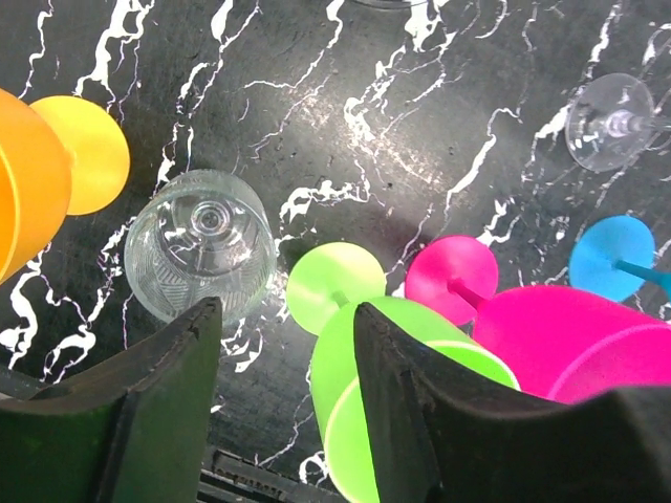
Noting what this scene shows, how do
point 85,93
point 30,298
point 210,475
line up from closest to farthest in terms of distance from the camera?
point 85,93 < point 30,298 < point 210,475

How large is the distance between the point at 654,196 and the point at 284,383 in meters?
0.32

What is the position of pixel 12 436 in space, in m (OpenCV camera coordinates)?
(-0.031, 0.018, 0.040)

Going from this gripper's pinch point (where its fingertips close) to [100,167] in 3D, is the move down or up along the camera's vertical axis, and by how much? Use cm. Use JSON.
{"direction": "up", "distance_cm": 7.3}

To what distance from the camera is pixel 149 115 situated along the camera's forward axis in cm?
28.0

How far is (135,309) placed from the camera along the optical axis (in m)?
0.31

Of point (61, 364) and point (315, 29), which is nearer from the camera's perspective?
point (315, 29)

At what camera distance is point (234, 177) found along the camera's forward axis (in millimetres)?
295

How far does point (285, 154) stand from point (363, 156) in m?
0.05

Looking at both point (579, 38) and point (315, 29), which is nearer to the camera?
point (315, 29)

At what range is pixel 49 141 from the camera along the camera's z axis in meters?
0.17

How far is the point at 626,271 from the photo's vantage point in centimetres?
36.7

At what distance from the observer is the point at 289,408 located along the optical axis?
35.9 cm

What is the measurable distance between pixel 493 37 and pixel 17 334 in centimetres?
38.8

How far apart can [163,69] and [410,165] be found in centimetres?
17.6

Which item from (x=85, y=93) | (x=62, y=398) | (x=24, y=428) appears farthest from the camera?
(x=85, y=93)

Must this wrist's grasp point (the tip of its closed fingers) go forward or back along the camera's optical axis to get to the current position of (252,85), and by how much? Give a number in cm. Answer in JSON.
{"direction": "forward", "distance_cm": 14.0}

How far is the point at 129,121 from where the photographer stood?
0.911ft

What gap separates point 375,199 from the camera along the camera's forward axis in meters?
0.33

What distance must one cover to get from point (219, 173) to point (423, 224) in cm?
15.1

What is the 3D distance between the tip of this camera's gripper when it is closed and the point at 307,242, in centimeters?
17.8

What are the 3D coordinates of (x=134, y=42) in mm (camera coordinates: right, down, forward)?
(-123, -128, 267)

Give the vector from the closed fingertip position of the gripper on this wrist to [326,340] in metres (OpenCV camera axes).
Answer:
(0.012, 0.023, 0.068)

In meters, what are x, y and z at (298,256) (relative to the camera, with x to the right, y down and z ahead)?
(-0.028, 0.004, 0.326)

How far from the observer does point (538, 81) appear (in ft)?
1.08

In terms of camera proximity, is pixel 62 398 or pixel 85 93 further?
pixel 85 93

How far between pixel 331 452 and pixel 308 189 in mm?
185
